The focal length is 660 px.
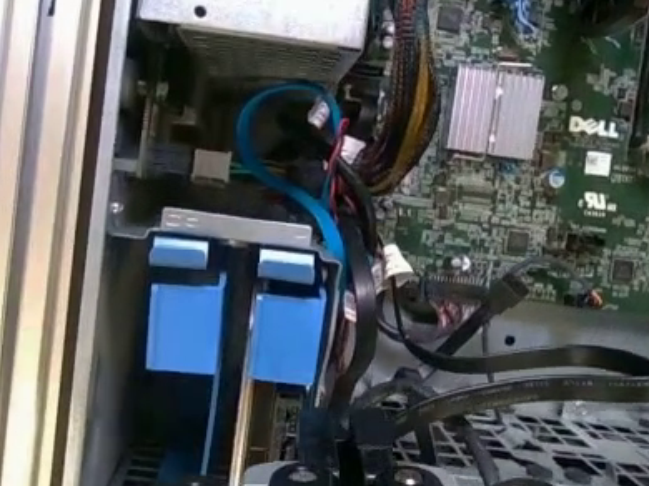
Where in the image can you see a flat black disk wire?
(536, 363)

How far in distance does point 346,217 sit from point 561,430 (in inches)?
6.89

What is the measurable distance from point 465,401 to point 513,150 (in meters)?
0.180

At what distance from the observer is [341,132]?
240 millimetres

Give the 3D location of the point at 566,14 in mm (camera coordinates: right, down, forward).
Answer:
(120, -114, 330)

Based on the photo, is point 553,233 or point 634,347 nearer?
point 553,233

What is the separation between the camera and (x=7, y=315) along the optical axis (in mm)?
334

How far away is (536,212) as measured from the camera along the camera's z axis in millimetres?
340

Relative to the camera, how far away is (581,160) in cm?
33.9

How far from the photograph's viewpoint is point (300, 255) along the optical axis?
0.633 ft

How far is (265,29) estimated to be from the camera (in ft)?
0.578

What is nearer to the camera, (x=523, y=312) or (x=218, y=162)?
(x=218, y=162)

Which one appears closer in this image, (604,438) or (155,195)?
(155,195)

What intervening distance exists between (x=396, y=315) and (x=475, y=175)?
0.265ft

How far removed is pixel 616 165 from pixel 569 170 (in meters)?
0.025

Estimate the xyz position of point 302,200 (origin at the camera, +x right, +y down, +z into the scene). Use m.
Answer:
(-0.009, -0.016, 0.241)

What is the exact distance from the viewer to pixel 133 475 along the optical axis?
0.891ft

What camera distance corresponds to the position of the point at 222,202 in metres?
0.239
